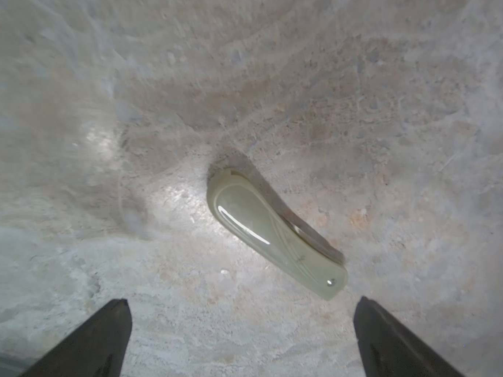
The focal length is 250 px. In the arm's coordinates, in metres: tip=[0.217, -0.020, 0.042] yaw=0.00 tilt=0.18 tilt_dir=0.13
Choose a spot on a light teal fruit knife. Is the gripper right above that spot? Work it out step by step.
Light teal fruit knife: pixel (239, 208)
Going straight down, the gripper lands at: (233, 247)
Gap right in the picture ≈ 0.003 m
Gap up in the picture ≈ 0.025 m
Picture right, in the arm's axes = (cos(yaw), sin(yaw)) = (cos(0.00), sin(0.00)) = (1.000, 0.000)
Picture up, in the arm's axes = (-sin(yaw), cos(yaw)) = (0.000, 1.000)
Move = gap right · picture right + gap up · picture up = 0.003 · (1.000, 0.000) + 0.025 · (0.000, 1.000) = (0.003, 0.025) m
Goal = tip + move = (0.217, -0.020) + (0.003, 0.025) = (0.220, 0.005) m
Distance to move = √(0.003² + 0.025²) = 0.025 m
Lined up (within 0.02 m)? 0.025 ≥ 0.02, so no
